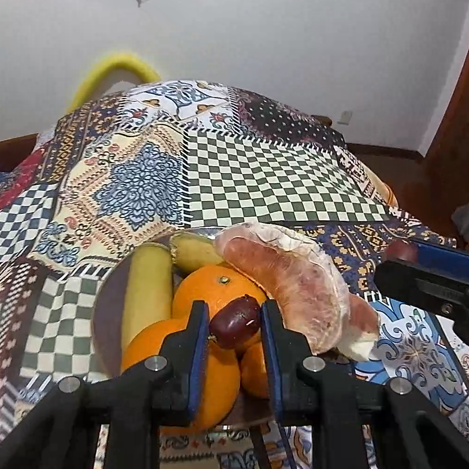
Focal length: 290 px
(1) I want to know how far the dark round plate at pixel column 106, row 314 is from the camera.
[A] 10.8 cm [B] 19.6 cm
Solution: [B]
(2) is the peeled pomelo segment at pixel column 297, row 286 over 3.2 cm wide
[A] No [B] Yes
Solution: [B]
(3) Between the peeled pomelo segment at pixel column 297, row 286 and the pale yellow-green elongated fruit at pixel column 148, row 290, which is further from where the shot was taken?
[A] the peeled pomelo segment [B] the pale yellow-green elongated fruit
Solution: [B]
